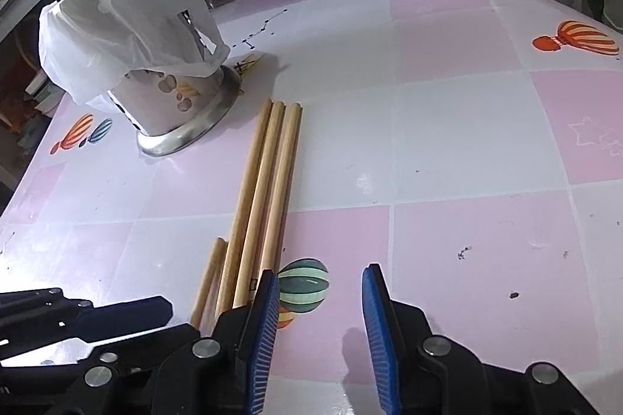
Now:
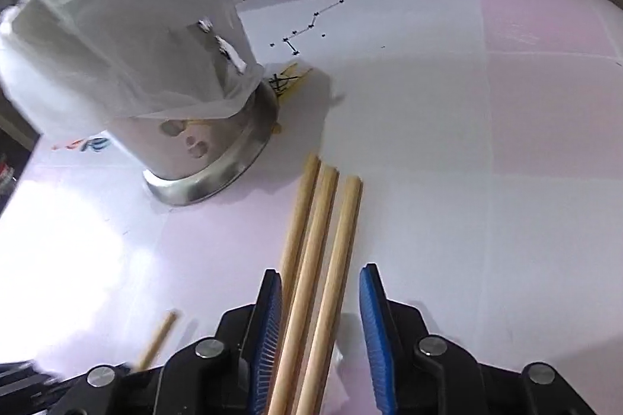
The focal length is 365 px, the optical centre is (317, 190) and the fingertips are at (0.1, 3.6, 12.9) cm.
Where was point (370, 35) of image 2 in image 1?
[306, 27]
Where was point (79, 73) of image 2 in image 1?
[106, 40]
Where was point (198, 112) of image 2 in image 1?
[186, 70]
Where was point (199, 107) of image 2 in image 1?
[187, 66]
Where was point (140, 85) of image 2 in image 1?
[149, 47]
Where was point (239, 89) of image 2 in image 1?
[213, 60]
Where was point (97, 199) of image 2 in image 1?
[97, 169]
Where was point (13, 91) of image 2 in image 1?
[52, 57]
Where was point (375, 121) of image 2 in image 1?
[310, 74]
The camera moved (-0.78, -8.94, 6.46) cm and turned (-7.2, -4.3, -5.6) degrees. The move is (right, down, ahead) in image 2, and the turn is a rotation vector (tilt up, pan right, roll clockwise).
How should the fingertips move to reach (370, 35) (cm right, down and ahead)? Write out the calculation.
Same point in image 1: (306, 27)
Lens distortion: too large to triangulate
Estimated depth ≈ 25.5 cm
Right of the camera ≈ 3.9 cm
Down from the camera ≈ -11.7 cm
From the fingertips = (right, down, depth) − fingertips = (3.9, -11.7, 25.5) − (0.1, 3.6, 12.9) = (3.8, -15.3, 12.6) cm
If I closed now, would that point be between the fingertips? no
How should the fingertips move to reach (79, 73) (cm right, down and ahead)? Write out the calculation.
Same point in image 1: (106, 40)
Lens distortion: too large to triangulate
Estimated depth ≈ 13.4 cm
Right of the camera ≈ -10.9 cm
Down from the camera ≈ -5.3 cm
From the fingertips = (right, down, depth) − fingertips = (-10.9, -5.3, 13.4) − (0.1, 3.6, 12.9) = (-11.0, -8.9, 0.5) cm
If I closed now, would that point be between the fingertips? no
